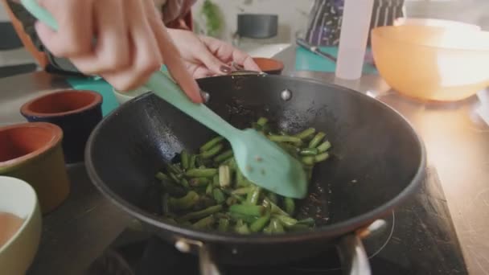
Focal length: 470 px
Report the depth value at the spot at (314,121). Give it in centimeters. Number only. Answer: 49.8
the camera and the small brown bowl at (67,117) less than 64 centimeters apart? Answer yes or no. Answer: Yes
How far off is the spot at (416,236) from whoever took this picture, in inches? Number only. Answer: 15.6
